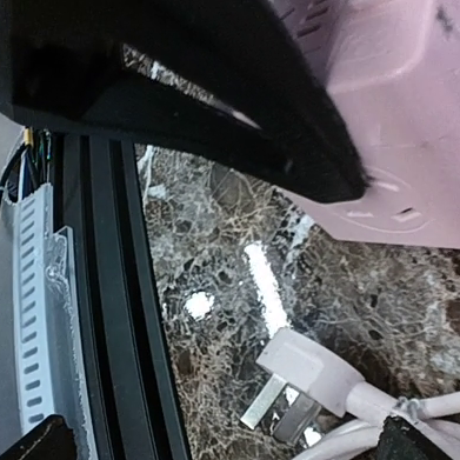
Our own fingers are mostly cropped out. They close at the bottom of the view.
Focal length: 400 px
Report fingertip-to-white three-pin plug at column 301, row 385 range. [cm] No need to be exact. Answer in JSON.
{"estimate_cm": 3}

